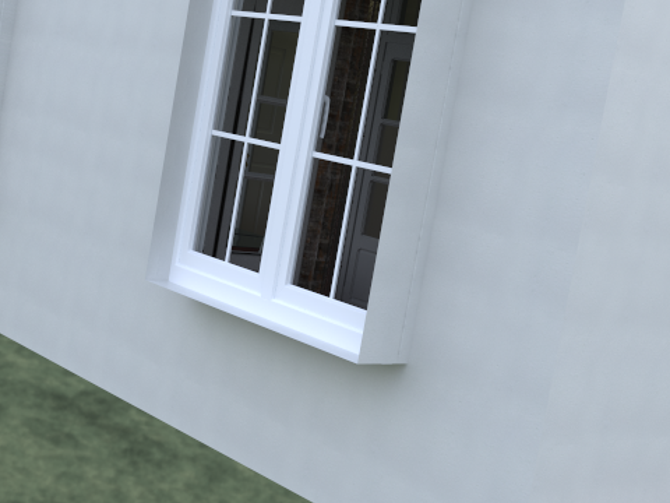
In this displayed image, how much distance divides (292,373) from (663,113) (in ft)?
6.34

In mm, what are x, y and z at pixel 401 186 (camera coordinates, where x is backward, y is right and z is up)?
(-4577, 246, 241)

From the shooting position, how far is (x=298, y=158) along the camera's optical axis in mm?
5167

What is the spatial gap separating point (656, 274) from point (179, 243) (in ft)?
7.48

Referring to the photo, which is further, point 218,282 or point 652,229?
point 218,282

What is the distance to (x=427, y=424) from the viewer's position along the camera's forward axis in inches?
184

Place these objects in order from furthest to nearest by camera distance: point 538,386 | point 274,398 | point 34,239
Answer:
point 34,239 > point 274,398 > point 538,386

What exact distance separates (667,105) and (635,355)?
36.5 inches

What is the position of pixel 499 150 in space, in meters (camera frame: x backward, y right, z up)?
(-4.49, 0.60, 0.37)

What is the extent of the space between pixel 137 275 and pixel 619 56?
299 cm

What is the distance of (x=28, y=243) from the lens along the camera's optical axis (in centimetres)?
714

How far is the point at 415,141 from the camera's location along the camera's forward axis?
15.0 feet

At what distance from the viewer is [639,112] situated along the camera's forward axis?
169 inches

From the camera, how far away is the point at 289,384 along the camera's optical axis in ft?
17.4

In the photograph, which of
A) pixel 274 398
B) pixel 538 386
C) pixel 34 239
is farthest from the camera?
pixel 34 239

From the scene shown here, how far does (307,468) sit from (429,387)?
0.79 meters

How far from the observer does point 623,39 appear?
414 centimetres

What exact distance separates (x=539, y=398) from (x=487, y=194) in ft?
2.53

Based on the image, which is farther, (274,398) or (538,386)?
(274,398)

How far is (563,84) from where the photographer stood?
169 inches

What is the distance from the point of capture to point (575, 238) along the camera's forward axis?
420cm

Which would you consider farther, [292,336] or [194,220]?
[194,220]

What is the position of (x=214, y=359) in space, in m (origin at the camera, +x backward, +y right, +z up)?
(-5.73, -0.56, -0.50)
